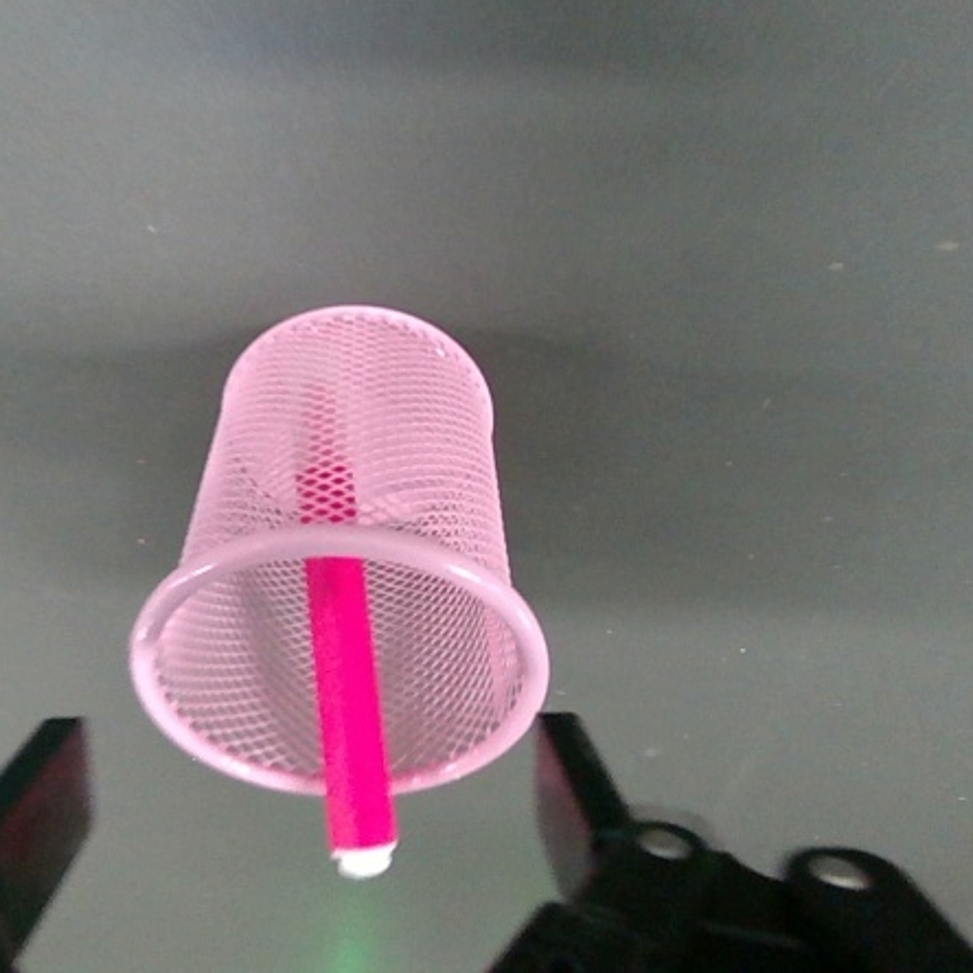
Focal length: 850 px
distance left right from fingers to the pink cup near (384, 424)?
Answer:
0.5 in right
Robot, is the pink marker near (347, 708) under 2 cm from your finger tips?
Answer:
no
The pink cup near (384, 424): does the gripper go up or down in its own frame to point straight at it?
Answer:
up
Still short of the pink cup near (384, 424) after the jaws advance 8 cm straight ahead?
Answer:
no
